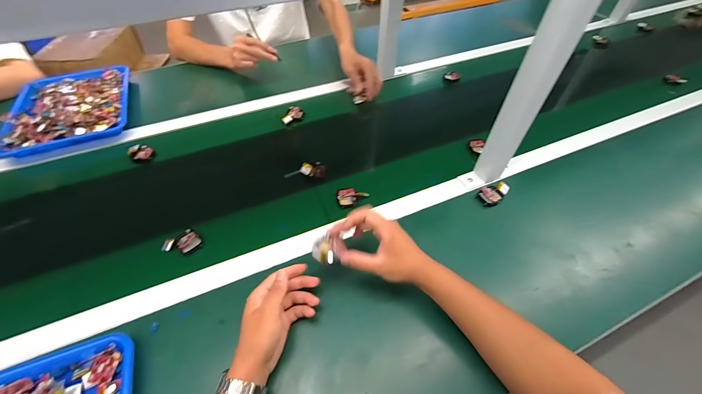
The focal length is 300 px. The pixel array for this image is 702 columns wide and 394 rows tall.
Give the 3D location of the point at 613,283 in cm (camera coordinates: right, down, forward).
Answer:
(41.6, 13.7, 48.1)

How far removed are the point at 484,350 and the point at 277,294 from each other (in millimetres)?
273

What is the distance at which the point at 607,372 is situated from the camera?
1.338m

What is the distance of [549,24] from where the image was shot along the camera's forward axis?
0.398 m

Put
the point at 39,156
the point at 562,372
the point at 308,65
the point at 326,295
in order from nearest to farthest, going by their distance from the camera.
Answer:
the point at 562,372
the point at 326,295
the point at 39,156
the point at 308,65

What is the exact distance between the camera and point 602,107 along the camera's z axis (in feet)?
3.494

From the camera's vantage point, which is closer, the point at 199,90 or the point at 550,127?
the point at 199,90

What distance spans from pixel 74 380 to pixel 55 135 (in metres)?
0.531

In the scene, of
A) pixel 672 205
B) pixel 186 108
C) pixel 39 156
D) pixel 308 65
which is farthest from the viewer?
pixel 308 65

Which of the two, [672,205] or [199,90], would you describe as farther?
[199,90]

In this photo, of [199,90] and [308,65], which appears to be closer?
[199,90]

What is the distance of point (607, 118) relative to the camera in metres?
1.075

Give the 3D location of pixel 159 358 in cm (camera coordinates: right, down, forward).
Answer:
(-25.6, 21.6, 40.5)

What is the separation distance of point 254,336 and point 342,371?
136mm

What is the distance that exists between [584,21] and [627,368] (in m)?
1.569

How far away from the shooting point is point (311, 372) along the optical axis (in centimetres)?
40.8

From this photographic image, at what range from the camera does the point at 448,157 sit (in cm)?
70.7

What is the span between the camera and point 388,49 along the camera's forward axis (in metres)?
0.791

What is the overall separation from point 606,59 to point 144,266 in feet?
4.921

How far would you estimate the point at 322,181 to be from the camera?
0.616m

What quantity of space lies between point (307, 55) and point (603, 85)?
3.494 feet

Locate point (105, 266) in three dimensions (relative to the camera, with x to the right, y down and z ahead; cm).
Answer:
(-48.1, 13.6, 59.5)

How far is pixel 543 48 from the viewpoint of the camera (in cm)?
42.2
